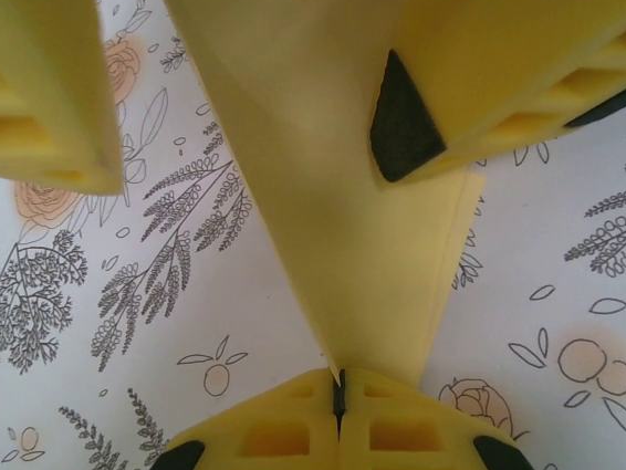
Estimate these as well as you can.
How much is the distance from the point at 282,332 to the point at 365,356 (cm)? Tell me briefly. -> ~2.4 cm
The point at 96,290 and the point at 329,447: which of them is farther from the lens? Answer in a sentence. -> The point at 96,290 is further away.
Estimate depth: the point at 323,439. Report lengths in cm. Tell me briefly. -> 6.4 cm.
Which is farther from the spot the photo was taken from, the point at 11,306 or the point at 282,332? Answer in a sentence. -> That's the point at 11,306.
